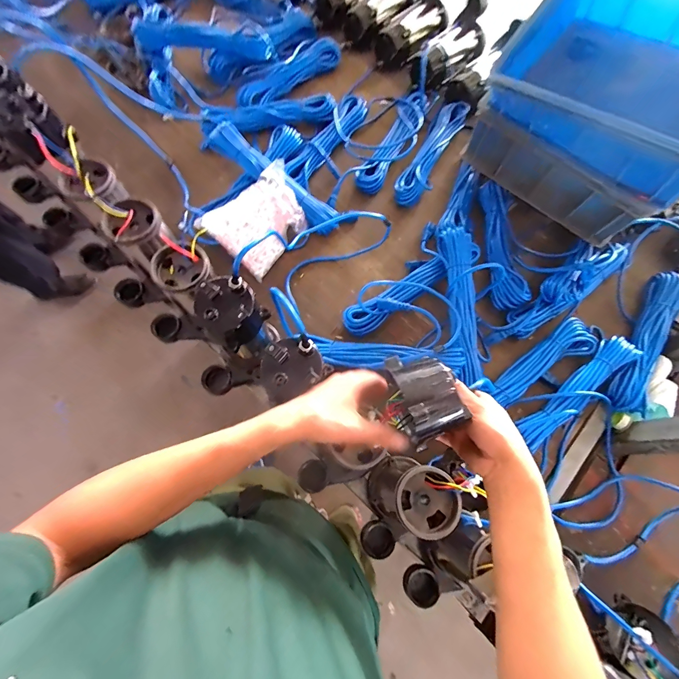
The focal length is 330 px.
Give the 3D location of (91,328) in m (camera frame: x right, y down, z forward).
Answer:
(-1.198, -0.055, 1.602)

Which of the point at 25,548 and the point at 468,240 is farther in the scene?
the point at 468,240

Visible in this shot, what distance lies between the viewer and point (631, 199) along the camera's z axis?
2.083ft

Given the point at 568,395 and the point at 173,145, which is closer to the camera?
the point at 568,395

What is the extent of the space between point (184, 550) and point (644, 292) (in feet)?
3.524

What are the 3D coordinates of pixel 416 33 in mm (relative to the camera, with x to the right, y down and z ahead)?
(232, -920, 995)

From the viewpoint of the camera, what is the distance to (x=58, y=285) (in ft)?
4.821

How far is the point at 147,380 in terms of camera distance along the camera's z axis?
58.66 inches

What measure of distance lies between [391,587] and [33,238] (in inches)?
83.18

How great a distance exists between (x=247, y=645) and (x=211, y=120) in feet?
3.236

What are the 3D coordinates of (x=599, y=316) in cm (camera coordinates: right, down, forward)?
(62.3, -5.5, 79.4)

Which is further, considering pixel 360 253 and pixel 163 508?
pixel 360 253

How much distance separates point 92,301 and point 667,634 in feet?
6.707

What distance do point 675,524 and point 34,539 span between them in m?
1.024

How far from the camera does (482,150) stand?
774 mm

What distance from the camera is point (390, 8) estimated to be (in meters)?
1.026

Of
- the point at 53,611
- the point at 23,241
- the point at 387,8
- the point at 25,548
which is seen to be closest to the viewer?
the point at 53,611

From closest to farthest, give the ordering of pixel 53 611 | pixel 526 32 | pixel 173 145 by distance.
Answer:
pixel 53 611 < pixel 526 32 < pixel 173 145

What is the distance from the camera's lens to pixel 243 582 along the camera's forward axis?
0.312 meters

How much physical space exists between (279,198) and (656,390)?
914mm

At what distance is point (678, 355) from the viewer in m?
0.711

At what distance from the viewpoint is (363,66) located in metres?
1.003

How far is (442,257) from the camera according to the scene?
72.2 centimetres
